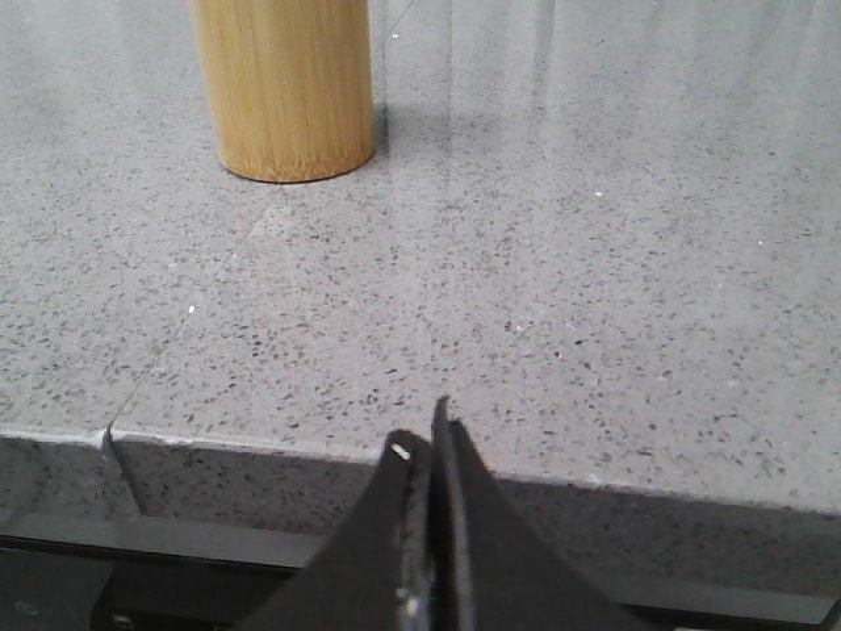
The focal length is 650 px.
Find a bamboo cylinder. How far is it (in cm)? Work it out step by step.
Pixel: (284, 62)
Edge pixels: (207, 92), (369, 84)
Apparent size = √((369 − 207)² + (92 − 84)²) = 162 px
Physical size ≈ 7.4 cm
Distance = focal length × physical size ÷ apparent size = 650 × 7.4 ÷ 162 = 29.7 cm
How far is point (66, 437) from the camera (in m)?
0.18
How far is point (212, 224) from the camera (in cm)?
28.0
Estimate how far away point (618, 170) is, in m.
0.32
